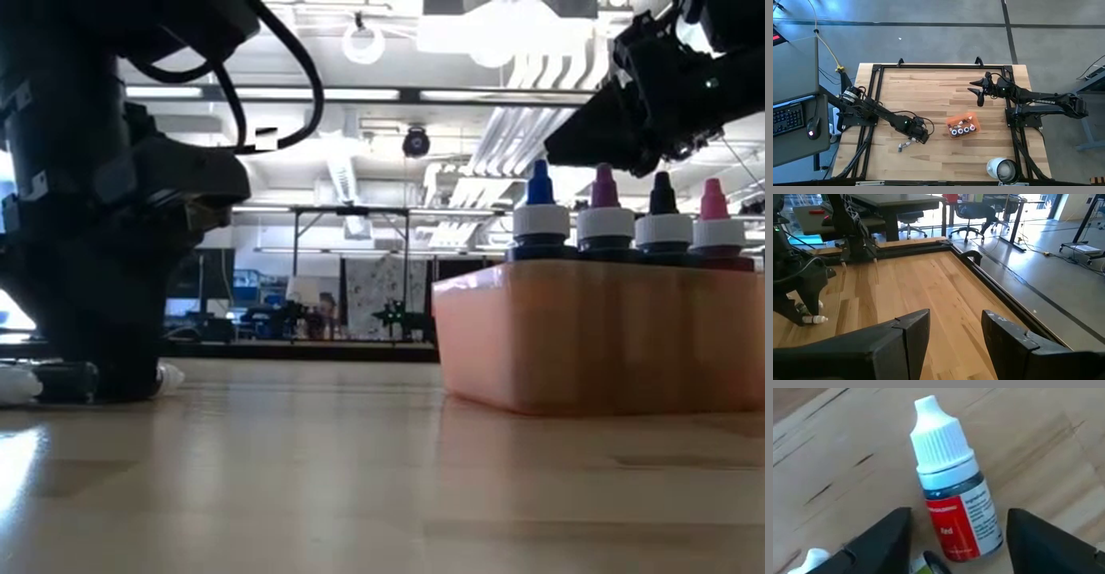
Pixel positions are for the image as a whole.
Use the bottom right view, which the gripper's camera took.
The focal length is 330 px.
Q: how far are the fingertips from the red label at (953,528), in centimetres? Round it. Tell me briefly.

The red label at (953,528) is located 2 cm from the end effector's fingertips.

